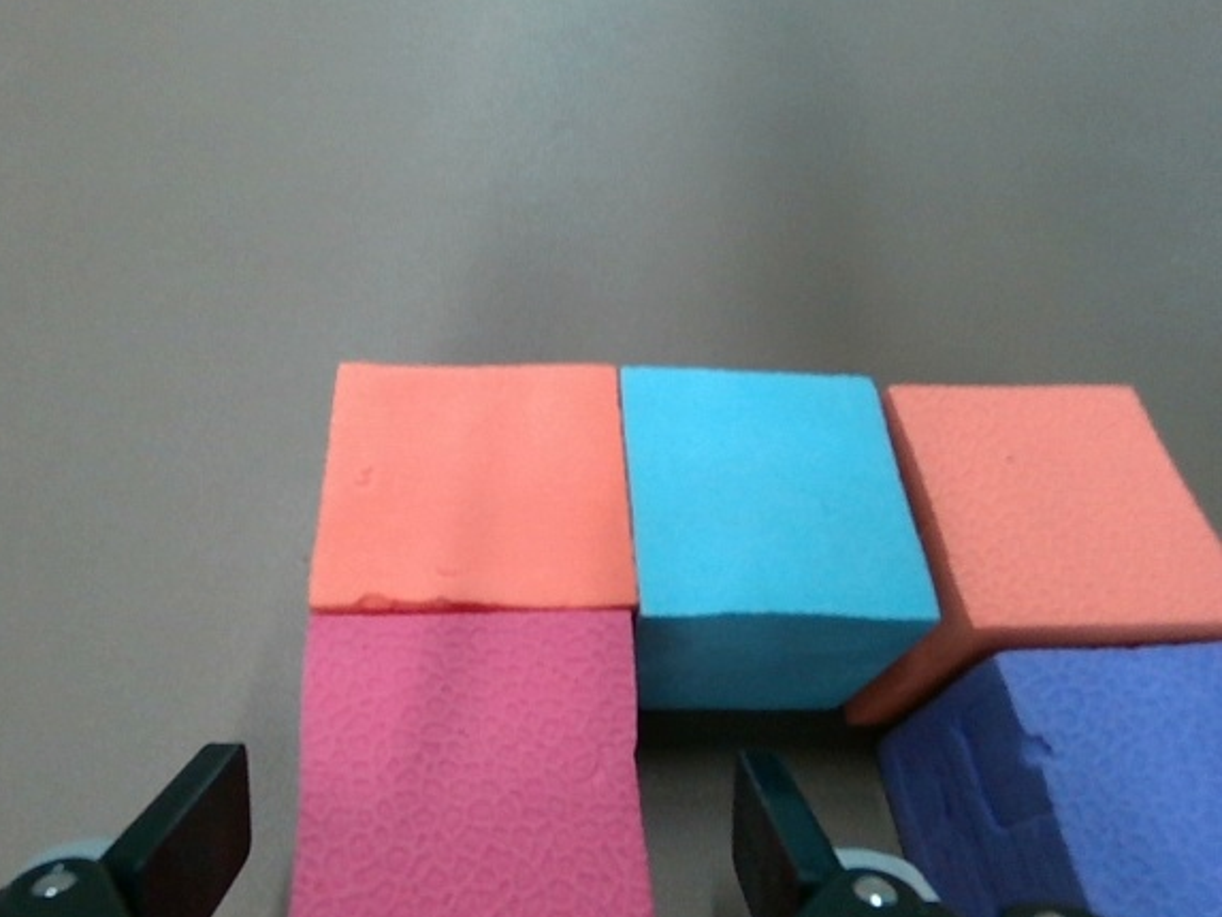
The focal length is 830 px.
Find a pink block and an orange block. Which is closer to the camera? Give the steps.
Pink block: pixel (470, 792), depth ≈ 13.5 cm
Orange block: pixel (476, 483), depth ≈ 16.7 cm
Depths: 13.5 < 16.7
Answer: pink block
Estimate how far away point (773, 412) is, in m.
0.182
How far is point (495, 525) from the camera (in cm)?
16.2
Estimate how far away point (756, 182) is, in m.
0.318
